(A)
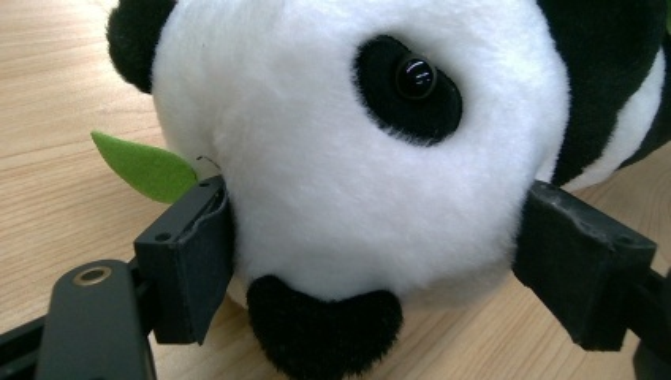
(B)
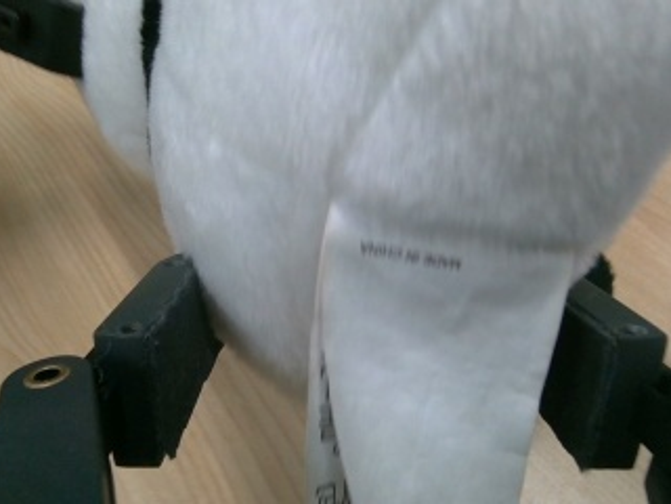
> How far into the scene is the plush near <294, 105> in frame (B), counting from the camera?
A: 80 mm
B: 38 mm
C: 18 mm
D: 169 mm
A
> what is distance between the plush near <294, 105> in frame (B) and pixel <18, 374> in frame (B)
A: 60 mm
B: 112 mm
A
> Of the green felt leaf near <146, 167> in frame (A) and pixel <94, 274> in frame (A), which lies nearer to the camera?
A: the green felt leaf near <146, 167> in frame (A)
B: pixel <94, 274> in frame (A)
B
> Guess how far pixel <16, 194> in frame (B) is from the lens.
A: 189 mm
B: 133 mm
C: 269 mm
C
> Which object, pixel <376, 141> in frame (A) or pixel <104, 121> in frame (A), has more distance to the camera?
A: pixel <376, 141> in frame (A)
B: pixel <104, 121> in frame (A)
B
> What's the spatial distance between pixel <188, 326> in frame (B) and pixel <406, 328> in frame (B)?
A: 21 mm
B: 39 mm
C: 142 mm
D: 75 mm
B
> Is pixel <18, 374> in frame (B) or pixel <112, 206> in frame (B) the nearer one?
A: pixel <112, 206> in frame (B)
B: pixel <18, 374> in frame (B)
B
